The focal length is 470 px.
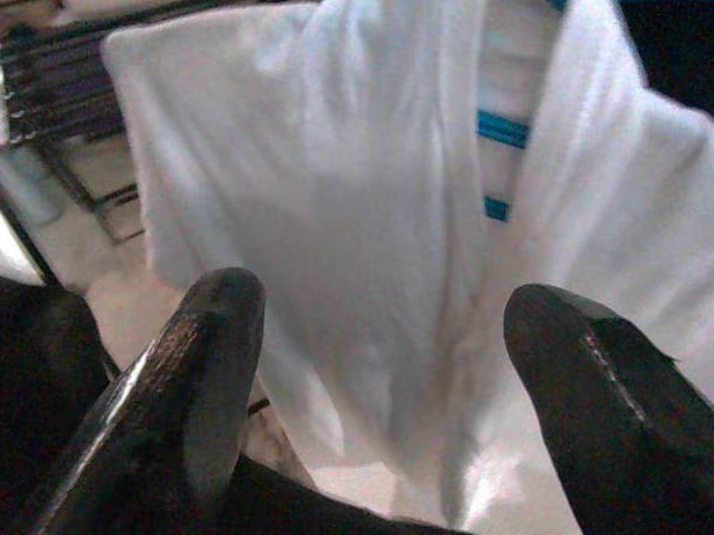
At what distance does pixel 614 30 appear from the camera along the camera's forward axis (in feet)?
0.489

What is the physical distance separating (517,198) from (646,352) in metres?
0.144

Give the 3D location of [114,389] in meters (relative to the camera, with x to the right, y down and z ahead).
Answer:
(-0.033, 0.017, 0.064)

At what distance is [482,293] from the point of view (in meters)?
0.258

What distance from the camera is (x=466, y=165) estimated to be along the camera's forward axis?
0.204 m

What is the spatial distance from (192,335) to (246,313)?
0.016m

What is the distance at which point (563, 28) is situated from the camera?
6.16 inches

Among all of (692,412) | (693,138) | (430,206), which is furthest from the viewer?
(430,206)

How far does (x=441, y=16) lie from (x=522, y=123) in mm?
51

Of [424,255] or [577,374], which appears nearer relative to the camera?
[577,374]

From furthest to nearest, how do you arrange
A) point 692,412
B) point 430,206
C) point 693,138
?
point 430,206 → point 693,138 → point 692,412

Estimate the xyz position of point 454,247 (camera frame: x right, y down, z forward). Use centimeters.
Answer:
(5.1, -1.1, 24.6)

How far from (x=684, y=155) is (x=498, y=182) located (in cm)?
6.7

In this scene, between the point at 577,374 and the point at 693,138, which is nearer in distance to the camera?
the point at 577,374

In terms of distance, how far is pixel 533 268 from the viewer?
0.216 meters

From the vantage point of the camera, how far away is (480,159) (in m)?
0.201

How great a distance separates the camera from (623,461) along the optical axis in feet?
0.206

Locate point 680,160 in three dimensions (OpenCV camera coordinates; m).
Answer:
(0.115, -0.038, 0.166)

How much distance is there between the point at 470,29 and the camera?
16.6 centimetres

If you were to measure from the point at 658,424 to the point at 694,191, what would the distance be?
0.149 metres

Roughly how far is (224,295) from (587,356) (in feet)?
0.192

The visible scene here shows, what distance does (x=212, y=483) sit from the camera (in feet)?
0.225

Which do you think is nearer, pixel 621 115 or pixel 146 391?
pixel 146 391
